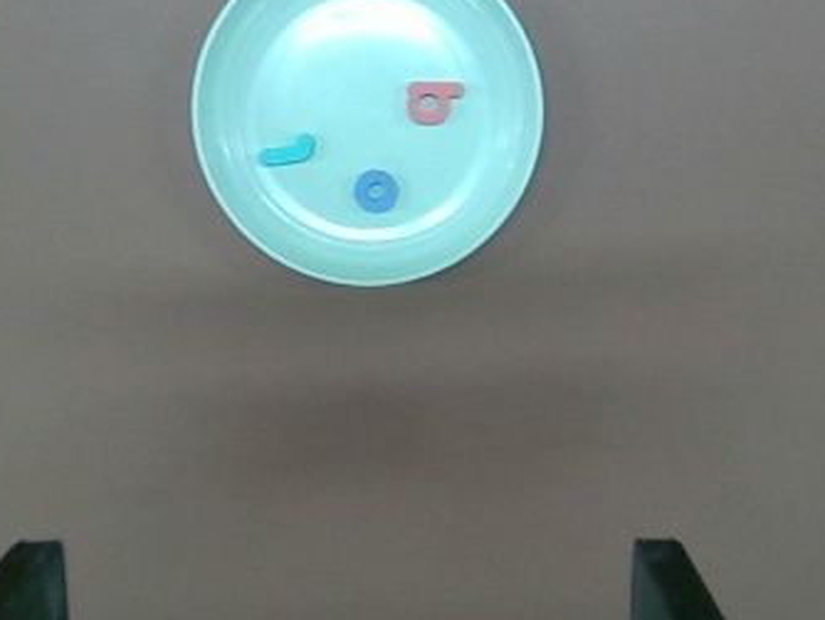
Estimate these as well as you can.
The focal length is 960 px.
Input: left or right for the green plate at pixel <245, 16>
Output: left
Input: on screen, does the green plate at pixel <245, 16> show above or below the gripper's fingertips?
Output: above
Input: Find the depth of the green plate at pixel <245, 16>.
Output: approximately 21.2 inches
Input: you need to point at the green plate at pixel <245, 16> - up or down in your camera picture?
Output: up
